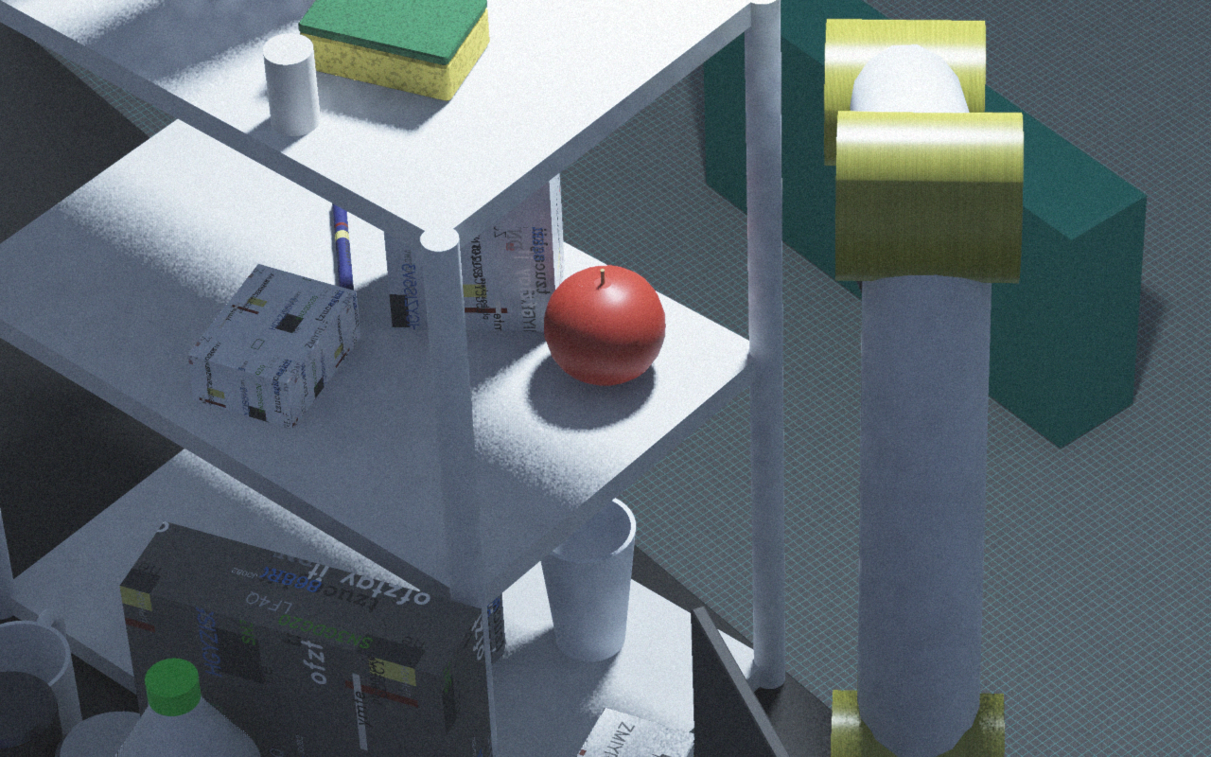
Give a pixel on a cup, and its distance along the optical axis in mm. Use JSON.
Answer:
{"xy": [592, 585], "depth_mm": 2708}

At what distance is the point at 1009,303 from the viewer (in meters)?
4.148

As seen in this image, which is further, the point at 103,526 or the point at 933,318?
the point at 103,526

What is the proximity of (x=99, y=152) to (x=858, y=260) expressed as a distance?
3.517 feet

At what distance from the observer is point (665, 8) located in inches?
93.96

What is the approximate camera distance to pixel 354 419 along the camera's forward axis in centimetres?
254.5

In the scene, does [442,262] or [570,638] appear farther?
[570,638]

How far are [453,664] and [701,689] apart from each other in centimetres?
17.9

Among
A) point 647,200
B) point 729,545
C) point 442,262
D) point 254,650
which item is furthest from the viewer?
point 647,200

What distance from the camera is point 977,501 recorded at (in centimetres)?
236.6

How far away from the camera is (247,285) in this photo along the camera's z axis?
8.465 feet

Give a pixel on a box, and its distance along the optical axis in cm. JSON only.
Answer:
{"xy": [274, 345], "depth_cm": 253.8}

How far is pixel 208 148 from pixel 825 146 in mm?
408

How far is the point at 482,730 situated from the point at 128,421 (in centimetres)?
60.8

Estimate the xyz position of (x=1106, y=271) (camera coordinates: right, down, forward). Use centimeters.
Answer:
(48.6, -10.4, 407.8)

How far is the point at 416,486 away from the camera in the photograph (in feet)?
8.200

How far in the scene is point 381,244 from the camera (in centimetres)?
266.4

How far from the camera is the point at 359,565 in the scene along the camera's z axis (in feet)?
9.320

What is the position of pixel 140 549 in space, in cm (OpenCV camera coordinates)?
(-31.6, 11.6, 285.9)
